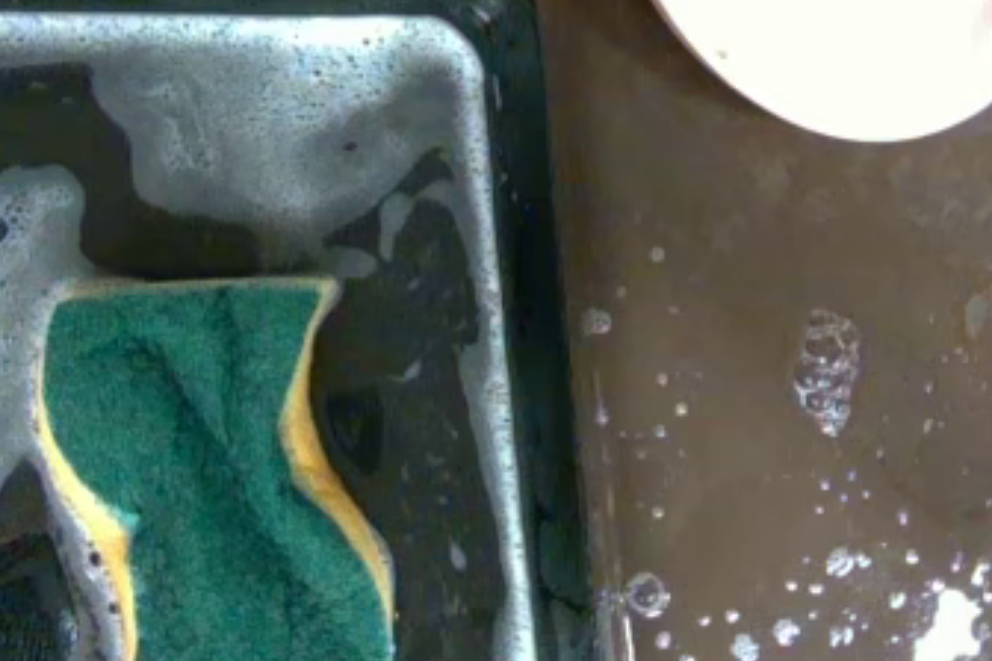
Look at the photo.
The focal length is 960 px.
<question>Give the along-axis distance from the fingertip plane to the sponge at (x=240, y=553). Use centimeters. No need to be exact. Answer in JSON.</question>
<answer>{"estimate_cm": 10}</answer>
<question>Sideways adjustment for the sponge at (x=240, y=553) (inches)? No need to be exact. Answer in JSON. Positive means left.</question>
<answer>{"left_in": 3}</answer>
